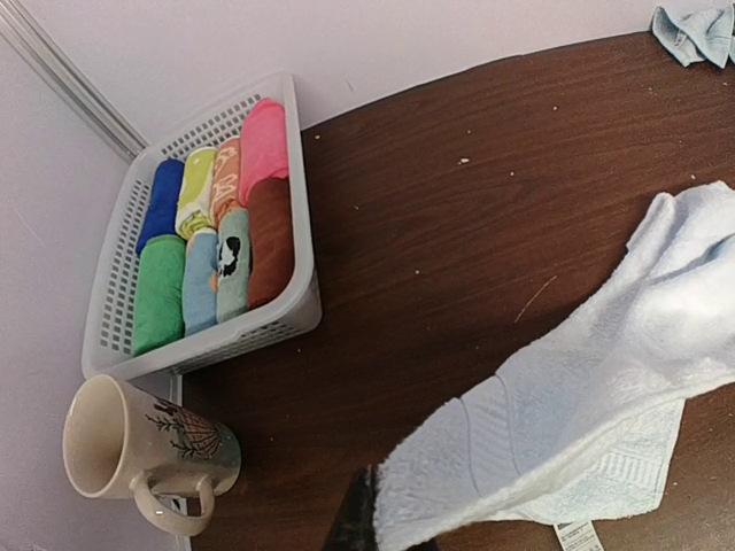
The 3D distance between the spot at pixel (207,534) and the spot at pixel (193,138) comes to 477 millimetres.
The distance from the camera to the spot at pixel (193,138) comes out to 460 millimetres.
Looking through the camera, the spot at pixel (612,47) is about 417 millimetres away.
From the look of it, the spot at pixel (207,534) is 288 millimetres from the camera.
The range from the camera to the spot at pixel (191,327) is 328 millimetres.
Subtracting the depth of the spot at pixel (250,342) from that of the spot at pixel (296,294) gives -76 millimetres.
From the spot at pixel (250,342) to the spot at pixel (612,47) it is 610 millimetres.
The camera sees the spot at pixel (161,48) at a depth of 367 millimetres.
